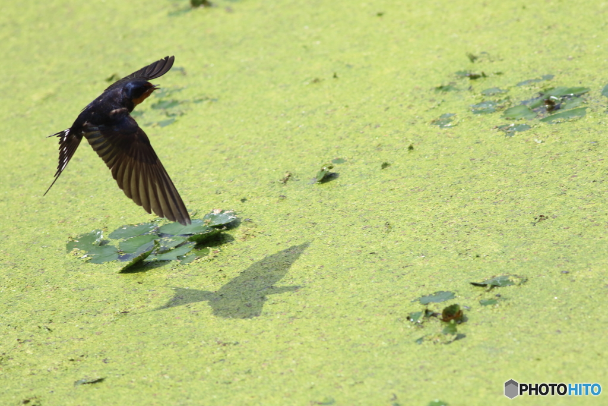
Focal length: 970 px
How far does the floating plant clump near (152, 242) extend at its longest?
Answer:
18.0 centimetres.
Okay, and how long is the floating green leaf near (502, 281)?
Answer:
around 5.0 centimetres
Say which is more distant from the camera: the floating green leaf near (502, 281) or the floating plant clump near (152, 242).
Answer:
Probably the floating plant clump.
